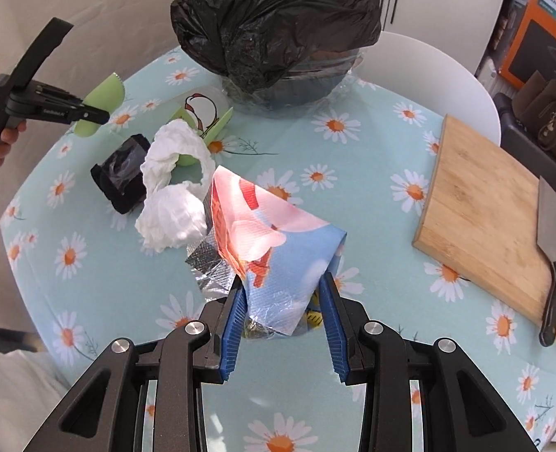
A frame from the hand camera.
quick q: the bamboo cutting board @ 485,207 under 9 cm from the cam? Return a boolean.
False

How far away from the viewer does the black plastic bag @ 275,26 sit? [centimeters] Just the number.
17.7

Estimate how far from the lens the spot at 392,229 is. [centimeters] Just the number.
24.0

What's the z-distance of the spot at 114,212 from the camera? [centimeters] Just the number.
25.7

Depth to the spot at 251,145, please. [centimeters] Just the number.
29.3

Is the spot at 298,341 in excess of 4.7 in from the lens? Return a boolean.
True

